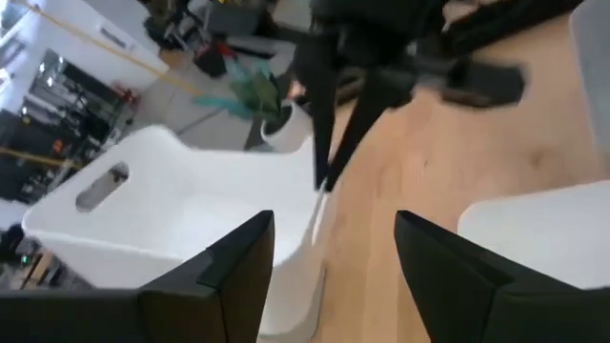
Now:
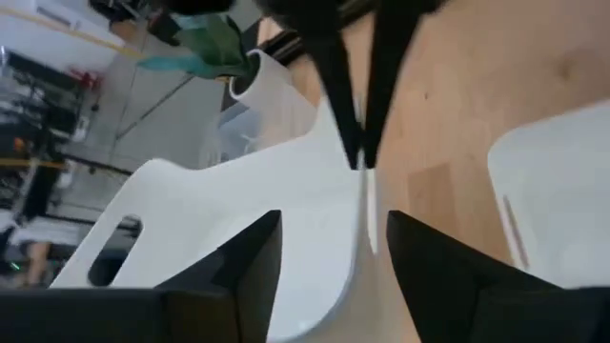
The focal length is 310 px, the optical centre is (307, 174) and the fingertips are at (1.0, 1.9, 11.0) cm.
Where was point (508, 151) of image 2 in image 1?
[474, 218]
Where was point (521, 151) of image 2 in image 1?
[486, 219]
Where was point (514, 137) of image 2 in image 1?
[479, 208]
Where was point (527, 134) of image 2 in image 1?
[489, 207]
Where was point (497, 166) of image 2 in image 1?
[465, 228]
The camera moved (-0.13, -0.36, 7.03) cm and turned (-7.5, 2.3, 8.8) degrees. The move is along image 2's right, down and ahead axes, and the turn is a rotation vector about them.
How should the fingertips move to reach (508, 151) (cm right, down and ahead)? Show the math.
Match in image 1: (474, 218)
Lens distortion: small
Corrected for the turn = (474, 218) rotated by (7.5, -2.3, -8.8) degrees = (459, 152)
Parallax in x = 459 - 508 = -49 px
Pixels from centre = 459 - 307 = 152 px
Depth = (focal length * move right - pixels from centre * move ahead) / parallax = (310 * (-0.13) - 152 * 7.03) / (-49) = (-40.3 - 1068.56) / (-49) = -1108.86 / (-49) = 22.6 cm
Right of the camera: about 14.8 cm
Down from the camera: about -1.7 cm
From the fingertips = (right, down, depth) - fingertips = (14.8, -1.7, 22.6) - (1.0, 1.9, 11.0) = (13.8, -3.6, 11.6) cm
Between the fingers? no
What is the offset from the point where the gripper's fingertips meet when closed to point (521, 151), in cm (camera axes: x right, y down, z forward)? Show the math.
Match in image 1: (486, 219)
Lens distortion: small
Corrected for the turn = (486, 219) rotated by (7.5, -2.3, -8.8) degrees = (471, 152)
Parallax in x = 471 - 521 = -50 px
Pixels from centre = 471 - 307 = 164 px
Depth = (focal length * move right - pixels from centre * move ahead) / parallax = (310 * (-0.13) - 164 * 7.03) / (-50) = (-40.3 - 1152.92) / (-50) = -1193.22 / (-50) = 23.9 cm
Right of the camera: about 16.8 cm
Down from the camera: about -1.8 cm
From the fingertips = (right, down, depth) - fingertips = (16.8, -1.8, 23.9) - (1.0, 1.9, 11.0) = (15.8, -3.7, 12.9) cm
Between the fingers? no
